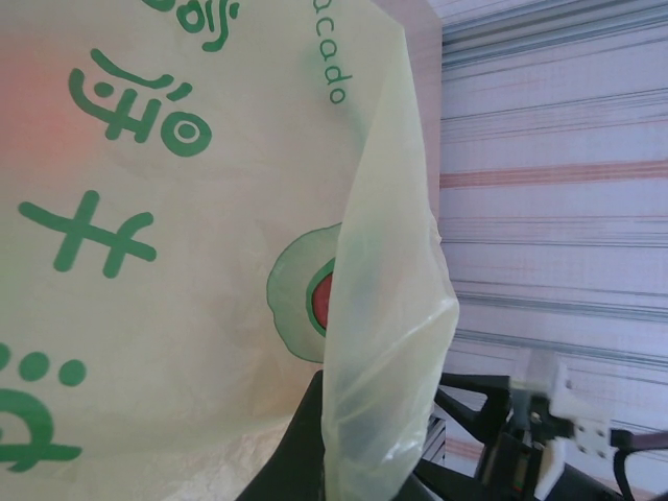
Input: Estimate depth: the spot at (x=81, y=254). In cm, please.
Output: From the lens, the spot at (x=81, y=254) is about 22.4 centimetres away.
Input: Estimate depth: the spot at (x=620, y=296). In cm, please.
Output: From the lens, the spot at (x=620, y=296) is about 64.4 centimetres away.
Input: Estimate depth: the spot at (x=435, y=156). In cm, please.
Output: From the lens, the spot at (x=435, y=156) is about 70.8 centimetres away.
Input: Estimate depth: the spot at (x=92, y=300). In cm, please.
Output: From the lens, the spot at (x=92, y=300) is about 22.9 centimetres away.
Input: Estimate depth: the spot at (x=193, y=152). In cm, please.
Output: From the lens, the spot at (x=193, y=152) is about 28.2 centimetres away.
